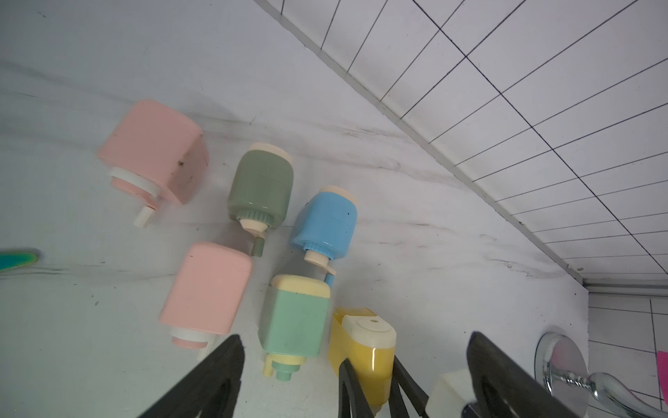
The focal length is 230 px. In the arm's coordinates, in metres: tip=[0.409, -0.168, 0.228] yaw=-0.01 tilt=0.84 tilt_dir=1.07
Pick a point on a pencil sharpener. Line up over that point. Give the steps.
Pencil sharpener: pixel (368, 348)
Going straight down, the gripper lands at: (276, 305)
Gap right in the picture: about 0.080 m
Gap up in the picture: about -0.037 m
Picture right, in the arm's axes = (cos(yaw), sin(yaw)) = (cos(-0.01), sin(-0.01)) = (1.000, -0.010)
Picture up, in the arm's axes = (-sin(yaw), cos(yaw)) = (0.010, 1.000)
Move = gap right * picture right + gap up * picture up = 0.080 * (1.000, -0.010) + (-0.037) * (0.010, 1.000) = (0.080, -0.038) m
Target = tip + move = (0.409, -0.168) + (0.080, -0.038) = (0.489, -0.206) m
Distance to move = sqrt(0.080^2 + (-0.038)^2) = 0.089 m
Lined up before the move (within 0.02 m)? 0.089 >= 0.02, so no
